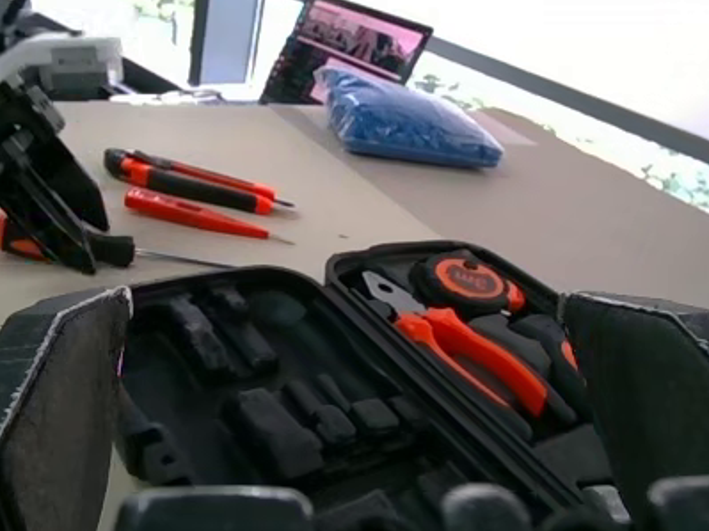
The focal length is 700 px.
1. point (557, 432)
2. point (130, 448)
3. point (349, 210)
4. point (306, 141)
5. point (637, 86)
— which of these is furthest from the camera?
point (637, 86)

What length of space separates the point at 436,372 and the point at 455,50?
0.868m

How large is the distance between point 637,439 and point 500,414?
0.841 feet

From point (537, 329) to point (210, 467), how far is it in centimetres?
21.7

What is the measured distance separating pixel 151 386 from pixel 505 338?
0.194 metres

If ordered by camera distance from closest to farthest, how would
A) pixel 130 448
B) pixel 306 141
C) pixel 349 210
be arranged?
pixel 130 448, pixel 349 210, pixel 306 141

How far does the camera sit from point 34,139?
38.9 centimetres

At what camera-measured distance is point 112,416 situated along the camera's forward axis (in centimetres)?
9.0

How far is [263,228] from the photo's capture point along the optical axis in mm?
529

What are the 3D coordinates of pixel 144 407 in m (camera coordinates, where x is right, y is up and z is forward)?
(-0.094, -0.064, 0.308)

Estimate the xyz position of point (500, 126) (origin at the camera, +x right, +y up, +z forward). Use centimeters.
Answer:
(19.1, 18.3, 94.9)

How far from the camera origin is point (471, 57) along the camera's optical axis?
3.582 feet

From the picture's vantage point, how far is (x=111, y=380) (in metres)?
0.091

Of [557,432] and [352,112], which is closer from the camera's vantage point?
[557,432]

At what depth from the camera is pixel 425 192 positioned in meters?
0.668

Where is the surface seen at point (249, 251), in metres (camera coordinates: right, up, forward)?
(-0.074, 0.010, 0.491)

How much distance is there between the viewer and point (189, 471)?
266 mm

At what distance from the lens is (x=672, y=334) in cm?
7.7

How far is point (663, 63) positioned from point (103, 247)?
76.0 centimetres

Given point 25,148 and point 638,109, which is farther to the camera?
point 638,109

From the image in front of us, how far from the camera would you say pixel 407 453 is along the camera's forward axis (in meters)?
0.312

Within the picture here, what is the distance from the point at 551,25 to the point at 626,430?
1.001 meters

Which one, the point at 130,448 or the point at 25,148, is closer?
the point at 130,448
